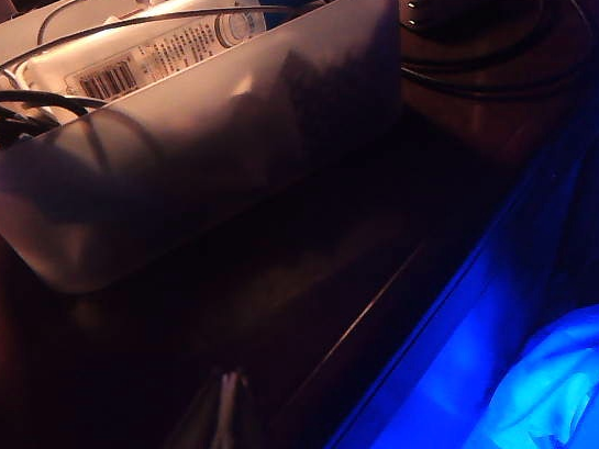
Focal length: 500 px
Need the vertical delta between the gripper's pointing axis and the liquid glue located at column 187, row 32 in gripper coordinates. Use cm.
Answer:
About 1.9cm up.
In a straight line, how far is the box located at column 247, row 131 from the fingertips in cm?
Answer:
Something like 14.7cm.
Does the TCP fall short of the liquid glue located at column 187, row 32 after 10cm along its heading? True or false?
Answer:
true
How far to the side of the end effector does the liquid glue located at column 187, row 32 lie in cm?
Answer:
It's 3.7cm to the left.
